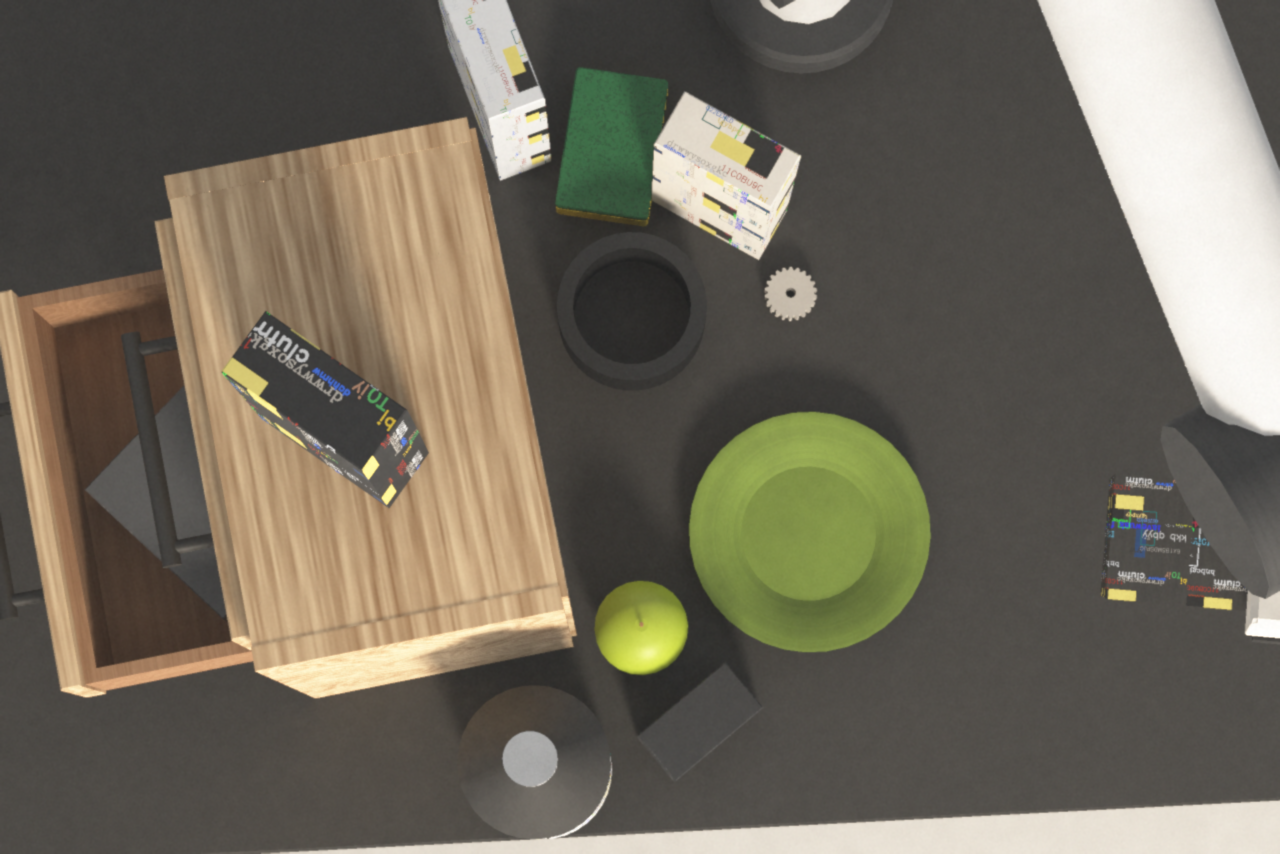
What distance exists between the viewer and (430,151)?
1743 millimetres

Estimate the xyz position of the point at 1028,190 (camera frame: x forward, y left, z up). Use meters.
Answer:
(2.086, -0.258, 0.157)

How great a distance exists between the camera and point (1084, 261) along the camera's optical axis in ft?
6.824

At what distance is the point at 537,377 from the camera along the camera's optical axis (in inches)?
81.41

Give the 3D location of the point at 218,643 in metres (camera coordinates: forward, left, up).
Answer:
(1.920, 0.257, -0.132)

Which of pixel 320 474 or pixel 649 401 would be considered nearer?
pixel 320 474

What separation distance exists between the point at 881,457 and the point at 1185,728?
26.4cm

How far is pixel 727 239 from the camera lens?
2070mm

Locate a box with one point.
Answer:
(498, 83)

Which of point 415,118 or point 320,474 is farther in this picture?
point 415,118

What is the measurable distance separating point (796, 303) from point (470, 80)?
0.272 metres

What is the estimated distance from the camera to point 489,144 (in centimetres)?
203.4

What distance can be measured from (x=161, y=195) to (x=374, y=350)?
0.408m

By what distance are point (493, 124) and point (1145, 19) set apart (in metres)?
0.633

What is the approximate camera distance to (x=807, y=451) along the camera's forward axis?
80.85 inches

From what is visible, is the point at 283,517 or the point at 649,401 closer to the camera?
the point at 283,517

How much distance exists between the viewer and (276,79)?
209.3 centimetres

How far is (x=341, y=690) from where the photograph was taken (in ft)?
6.614

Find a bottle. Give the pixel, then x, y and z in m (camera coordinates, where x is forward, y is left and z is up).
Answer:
[535,763], at (1.726, 0.057, -0.185)
